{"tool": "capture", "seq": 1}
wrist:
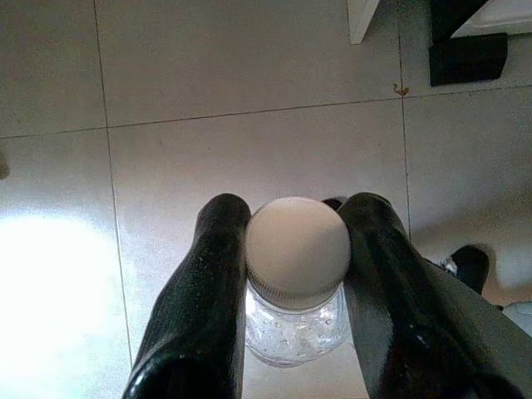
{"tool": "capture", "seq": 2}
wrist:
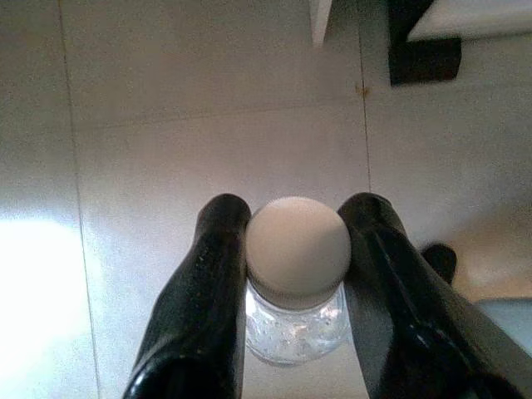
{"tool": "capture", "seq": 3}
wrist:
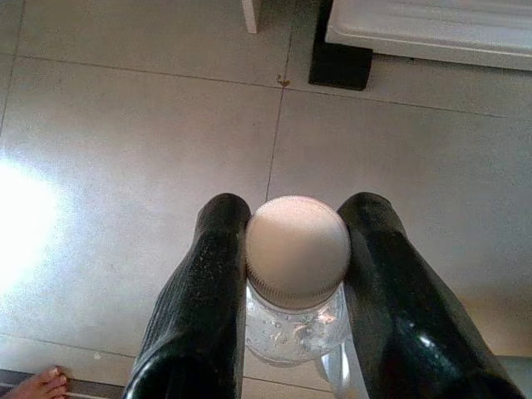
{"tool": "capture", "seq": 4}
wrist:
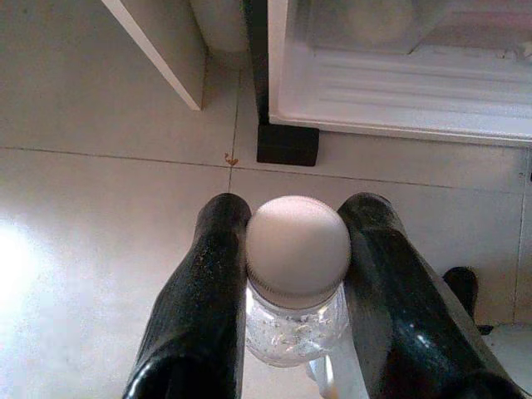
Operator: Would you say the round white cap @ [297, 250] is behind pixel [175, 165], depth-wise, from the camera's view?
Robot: No.
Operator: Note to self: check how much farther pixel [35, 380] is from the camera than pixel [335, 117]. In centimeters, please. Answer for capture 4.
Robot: 10.0
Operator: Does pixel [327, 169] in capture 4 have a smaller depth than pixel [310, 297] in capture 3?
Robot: No.
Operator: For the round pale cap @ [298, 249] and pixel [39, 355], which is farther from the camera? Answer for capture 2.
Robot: pixel [39, 355]
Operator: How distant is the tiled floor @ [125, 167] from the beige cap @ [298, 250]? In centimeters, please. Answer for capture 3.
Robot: 69.9
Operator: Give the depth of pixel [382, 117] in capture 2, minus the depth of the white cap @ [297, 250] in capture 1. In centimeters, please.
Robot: 54.7
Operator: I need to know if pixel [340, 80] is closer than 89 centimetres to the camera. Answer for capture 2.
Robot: Yes.
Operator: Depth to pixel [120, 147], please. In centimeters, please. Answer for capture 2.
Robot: 67.6
